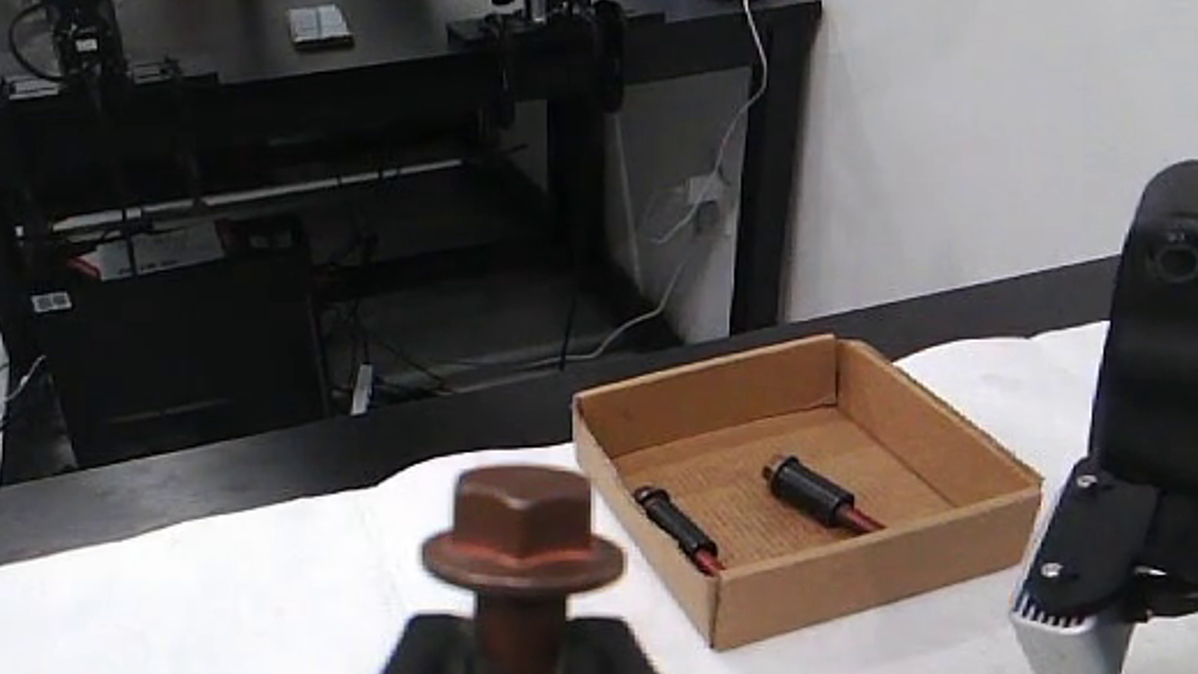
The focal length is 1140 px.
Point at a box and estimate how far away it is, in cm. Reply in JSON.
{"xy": [693, 430], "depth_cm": 59.9}
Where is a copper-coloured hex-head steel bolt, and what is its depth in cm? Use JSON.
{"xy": [520, 545], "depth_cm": 10.5}
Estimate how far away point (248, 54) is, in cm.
136.6
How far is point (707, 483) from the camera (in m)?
0.565
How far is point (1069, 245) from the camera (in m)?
1.109
